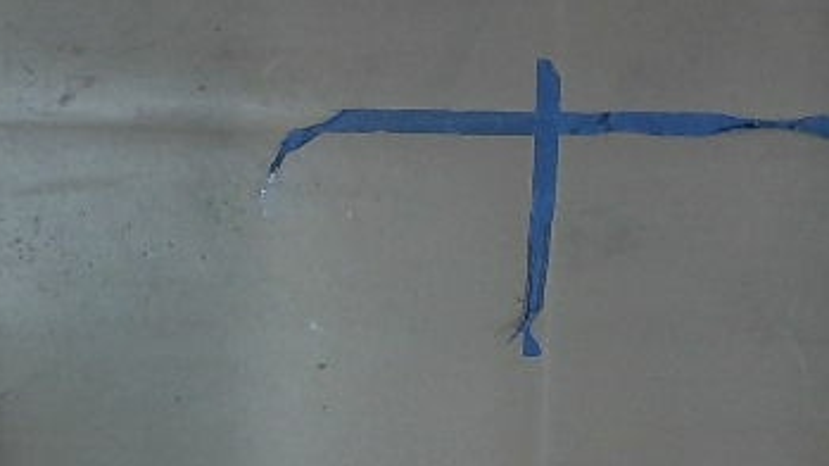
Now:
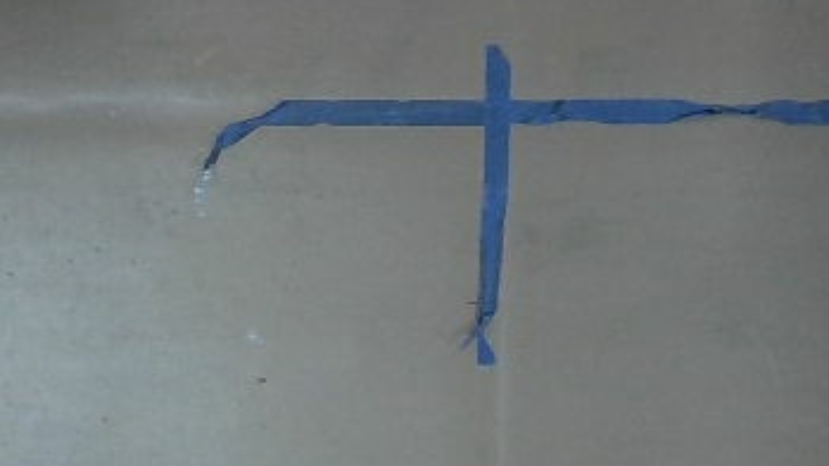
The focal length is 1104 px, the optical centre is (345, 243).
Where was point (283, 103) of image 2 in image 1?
[344, 111]
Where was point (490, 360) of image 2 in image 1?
[535, 353]
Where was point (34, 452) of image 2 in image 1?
[112, 428]
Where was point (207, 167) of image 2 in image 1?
[273, 170]
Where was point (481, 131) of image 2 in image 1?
[531, 141]
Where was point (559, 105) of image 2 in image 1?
[606, 117]
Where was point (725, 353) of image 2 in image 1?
[756, 350]
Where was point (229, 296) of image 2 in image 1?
[292, 289]
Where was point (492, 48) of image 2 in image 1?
[544, 62]
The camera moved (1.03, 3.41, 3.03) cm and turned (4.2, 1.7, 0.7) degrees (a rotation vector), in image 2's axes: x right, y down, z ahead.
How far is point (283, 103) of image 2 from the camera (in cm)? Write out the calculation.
In image 1: (344, 111)
Lens distortion: small
With the camera's turn undone = (344, 111) rotated by (-4.2, -1.7, -0.7) degrees = (310, 193)
Shift in y = 193 - 103 = 90 px
Pixels from centre = 193 - 243 = -50 px
Depth = (focal length * move down - pixels from centre * move ahead) / shift = (1104 * 3.41 - (-50) * 3.03) / 90 = (3764.64 - (-151.5)) / 90 = 3916.14 / 90 = 43.5 cm
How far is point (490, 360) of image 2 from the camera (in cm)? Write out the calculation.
In image 1: (535, 353)
Lens distortion: small
With the camera's turn undone = (535, 353) rotated by (-4.2, -1.7, -0.7) degrees = (505, 433)
Shift in y = 433 - 360 = 73 px
Pixels from centre = 433 - 243 = 190 px
Depth = (focal length * move down - pixels from centre * move ahead) / shift = (1104 * 3.41 - 190 * 3.03) / 73 = (3764.64 - 575.7) / 73 = 3188.94 / 73 = 43.7 cm
